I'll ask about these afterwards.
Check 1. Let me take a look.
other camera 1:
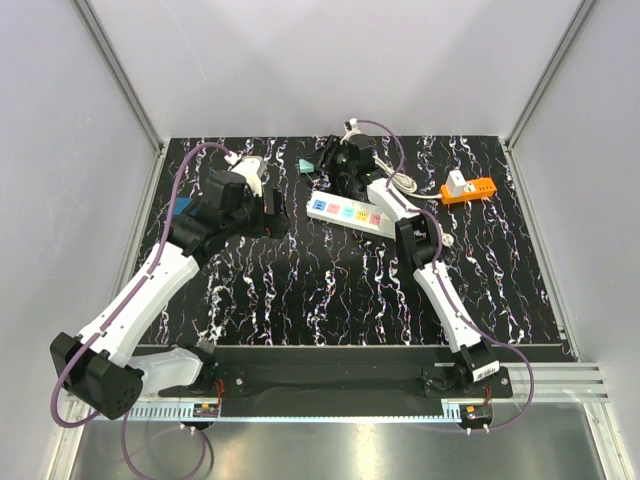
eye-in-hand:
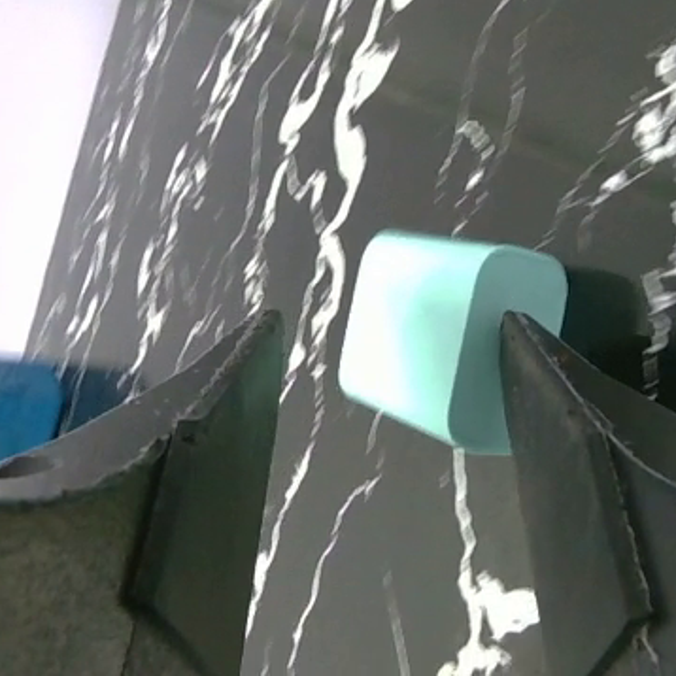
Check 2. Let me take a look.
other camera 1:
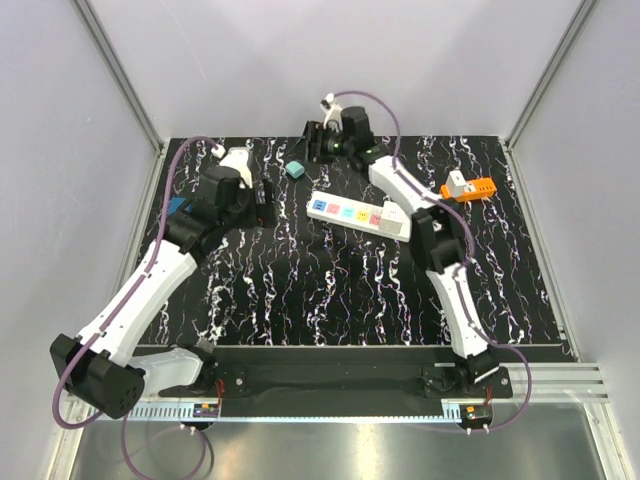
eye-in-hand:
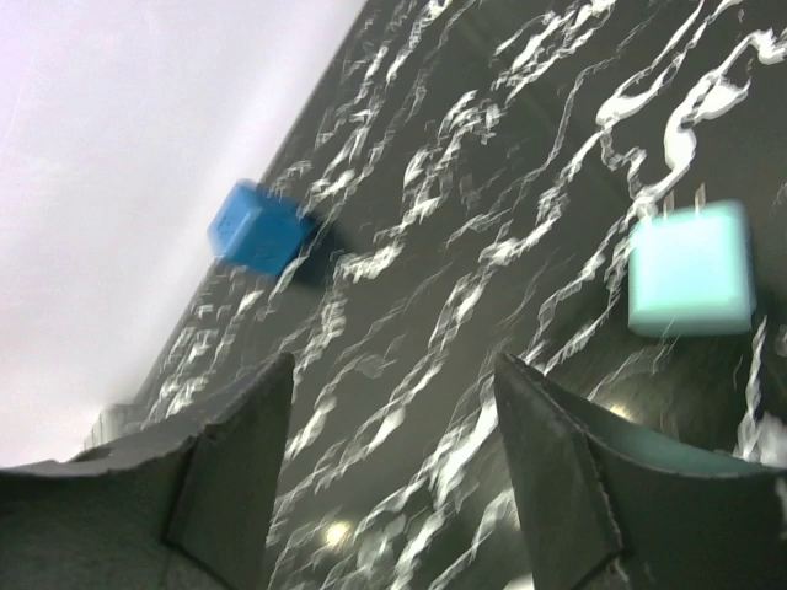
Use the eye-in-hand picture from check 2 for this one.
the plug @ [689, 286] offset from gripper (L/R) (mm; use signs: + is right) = 121
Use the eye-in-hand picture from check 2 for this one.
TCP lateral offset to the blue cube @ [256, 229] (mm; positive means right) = -122
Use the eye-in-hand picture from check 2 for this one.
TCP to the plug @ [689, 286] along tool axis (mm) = 49
